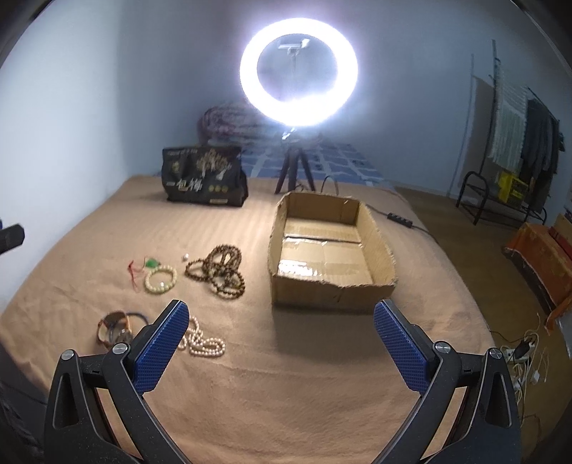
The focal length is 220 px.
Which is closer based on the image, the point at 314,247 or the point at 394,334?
the point at 394,334

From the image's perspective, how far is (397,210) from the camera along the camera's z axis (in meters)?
0.576

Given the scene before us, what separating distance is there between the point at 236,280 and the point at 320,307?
134 mm

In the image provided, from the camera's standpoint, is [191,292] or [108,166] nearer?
[191,292]

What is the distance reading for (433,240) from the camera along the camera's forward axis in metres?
0.454

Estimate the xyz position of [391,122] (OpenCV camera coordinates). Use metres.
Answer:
(0.903, -0.936, 1.462)

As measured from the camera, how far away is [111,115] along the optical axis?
1.587ft

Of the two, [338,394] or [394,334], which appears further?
[338,394]

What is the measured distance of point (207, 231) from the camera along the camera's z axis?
439 mm

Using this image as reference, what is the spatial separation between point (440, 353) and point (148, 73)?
1.067m

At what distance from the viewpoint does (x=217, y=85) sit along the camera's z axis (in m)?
1.242

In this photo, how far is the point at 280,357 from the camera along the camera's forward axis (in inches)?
9.09

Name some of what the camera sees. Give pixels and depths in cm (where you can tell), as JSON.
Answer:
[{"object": "open cardboard box", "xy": [332, 292], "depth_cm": 25.1}, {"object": "cream bead bracelet", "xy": [161, 278]}, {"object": "loose white pearl strand", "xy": [203, 344]}, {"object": "single pale bead", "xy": [185, 256], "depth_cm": 35.9}]

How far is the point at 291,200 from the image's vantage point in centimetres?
46.9

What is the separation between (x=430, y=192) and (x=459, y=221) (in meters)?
0.541

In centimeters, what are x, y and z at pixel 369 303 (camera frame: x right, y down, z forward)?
(11.7, 8.9, 26.6)

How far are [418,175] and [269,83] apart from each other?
181.8cm

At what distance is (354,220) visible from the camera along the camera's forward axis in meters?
0.474
